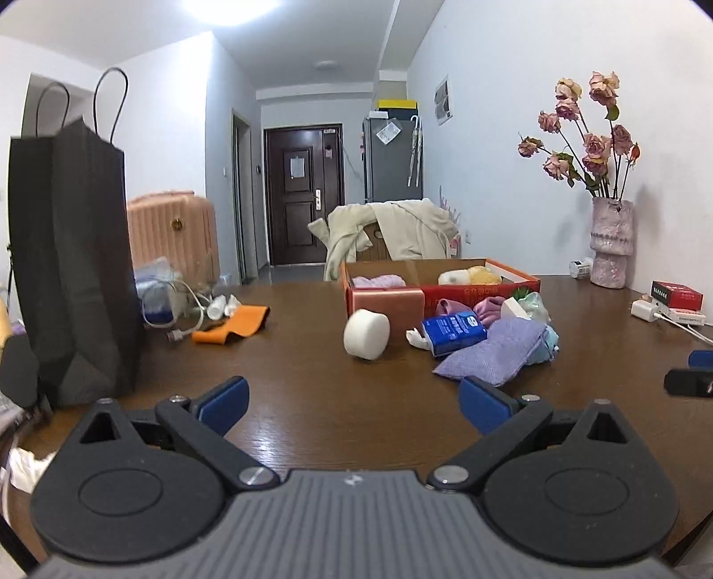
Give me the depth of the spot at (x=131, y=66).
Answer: about 2.13 m
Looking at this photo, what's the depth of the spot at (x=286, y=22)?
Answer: about 2.24 m
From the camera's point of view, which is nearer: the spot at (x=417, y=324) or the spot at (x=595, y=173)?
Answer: the spot at (x=417, y=324)
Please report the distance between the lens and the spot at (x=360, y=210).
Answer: about 1.33 m
